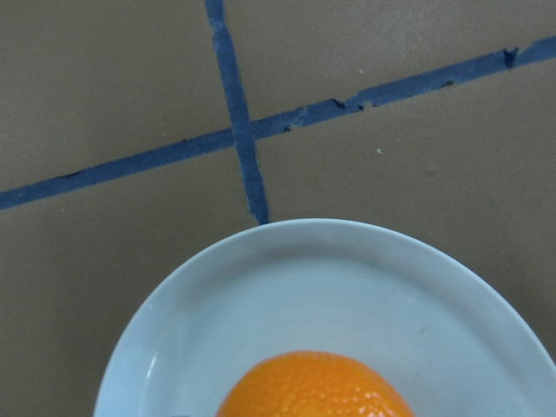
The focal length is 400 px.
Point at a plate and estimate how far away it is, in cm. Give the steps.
Pixel: (361, 291)
Opposite edges: (133, 317), (520, 317)
Apparent size = 520 - 133 = 387 px
Actual size ~ 15.4 cm
Distance = focal length * actual size / apparent size = 400 * 15.4 / 387 = 15.9 cm
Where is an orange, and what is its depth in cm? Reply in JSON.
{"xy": [304, 382], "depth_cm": 14.0}
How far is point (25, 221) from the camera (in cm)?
21.5
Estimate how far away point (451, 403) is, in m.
0.161
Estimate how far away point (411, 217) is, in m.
0.178
